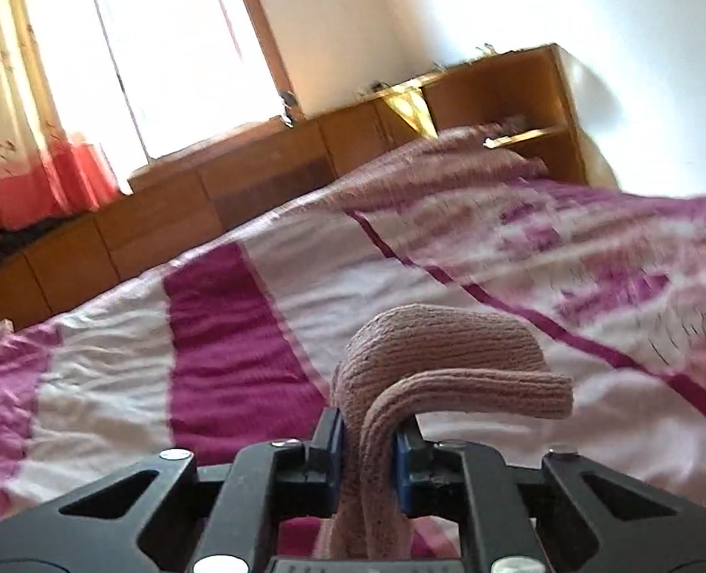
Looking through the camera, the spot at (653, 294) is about 41 centimetres away.
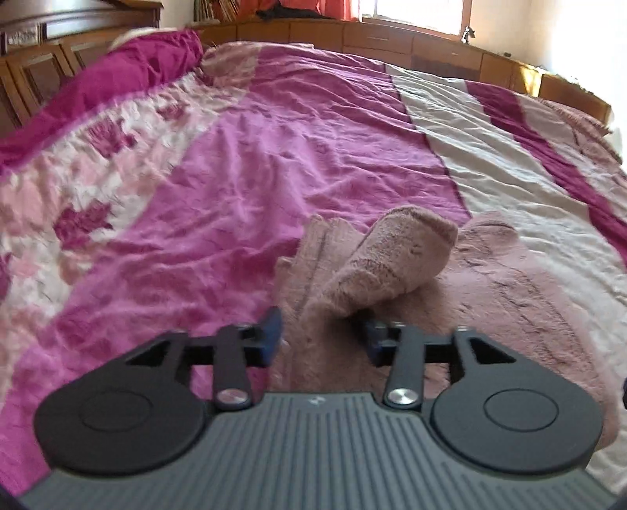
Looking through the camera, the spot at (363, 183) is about 36 centimetres away.
